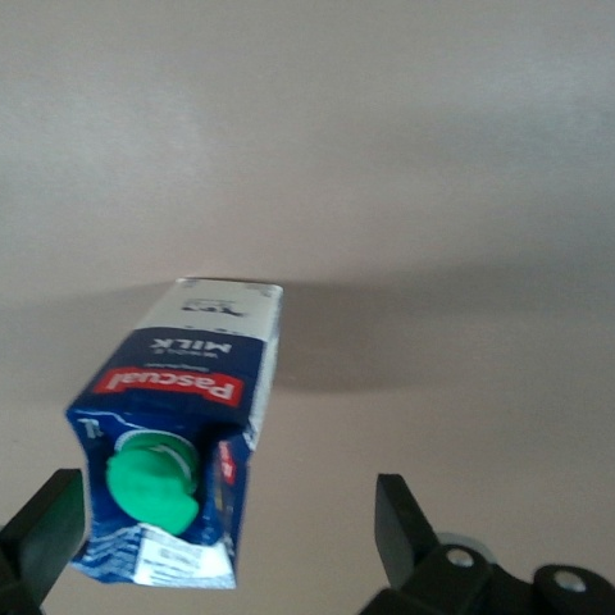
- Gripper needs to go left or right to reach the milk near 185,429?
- Left
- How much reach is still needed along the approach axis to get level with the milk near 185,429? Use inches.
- About 0.6 in
